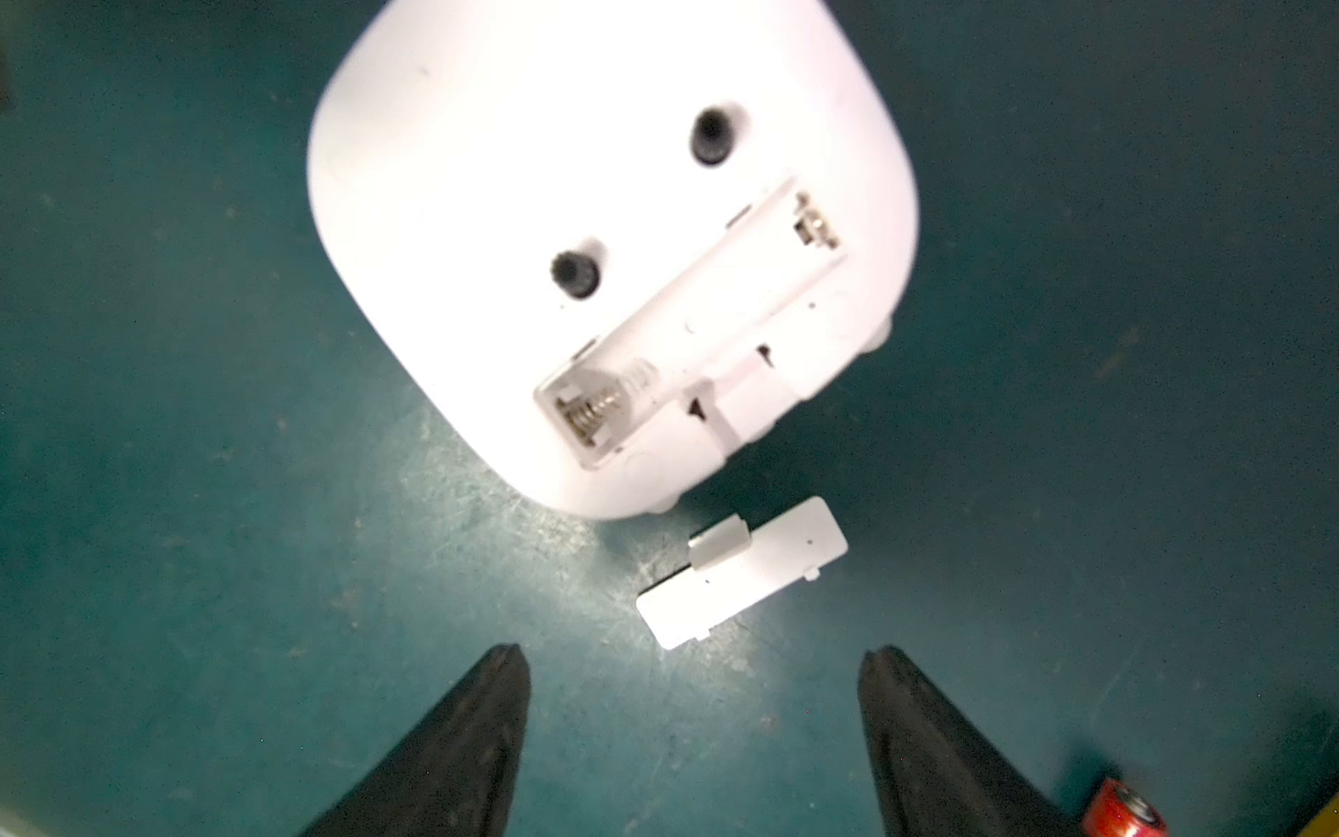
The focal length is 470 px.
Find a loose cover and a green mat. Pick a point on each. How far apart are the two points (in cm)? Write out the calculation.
Loose cover: pixel (743, 572), depth ≈ 12.6 cm
Green mat: pixel (217, 508), depth ≈ 14.3 cm
Offset across the image ≈ 15.9 cm
Depth offset = 14.3 - 12.6 = 1.7 cm
Straight-line distance = sqrt(offset across the image^2 + depth offset^2) = sqrt(15.9^2 + 1.7^2) = 16.0 cm
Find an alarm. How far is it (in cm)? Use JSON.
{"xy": [593, 253], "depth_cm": 9.7}
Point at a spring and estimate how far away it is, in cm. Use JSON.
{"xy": [598, 413], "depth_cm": 11.4}
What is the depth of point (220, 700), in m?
0.168
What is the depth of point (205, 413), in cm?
13.3
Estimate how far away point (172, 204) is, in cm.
11.6
